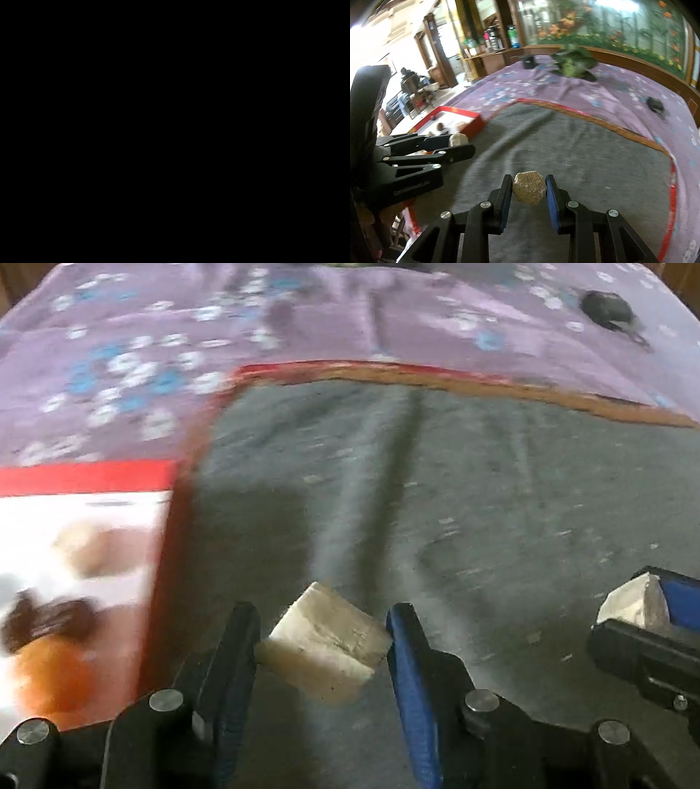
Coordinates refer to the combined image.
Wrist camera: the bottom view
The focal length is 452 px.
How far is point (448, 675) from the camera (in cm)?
8.6
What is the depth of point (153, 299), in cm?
36.3
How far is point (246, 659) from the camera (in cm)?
9.8
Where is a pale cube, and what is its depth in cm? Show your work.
Pixel: (325, 653)
Edge pixels: (282, 616), (370, 679)
Apparent size = sqrt((370 - 282)^2 + (679 - 616)^2) = 108 px
True size: about 2.5 cm
Distance from the camera = focal length * true size / apparent size = 452 * 2.5 / 108 = 10.5 cm
